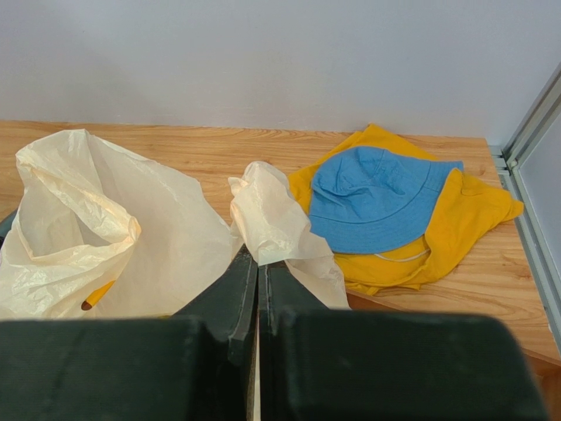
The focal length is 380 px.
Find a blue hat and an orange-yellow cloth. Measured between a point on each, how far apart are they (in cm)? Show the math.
Blue hat: at (377, 186), depth ≈ 60.1 cm
Orange-yellow cloth: at (476, 205), depth ≈ 58.5 cm
Gap across the image ≈ 15.4 cm
Depth gap = 60.1 - 58.5 = 1.6 cm
Straight-line distance = sqrt(gap across the image^2 + depth gap^2) = sqrt(15.4^2 + 1.6^2) = 15.5 cm
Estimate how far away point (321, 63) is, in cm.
61.1
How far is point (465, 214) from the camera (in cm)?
58.0
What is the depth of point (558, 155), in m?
0.594
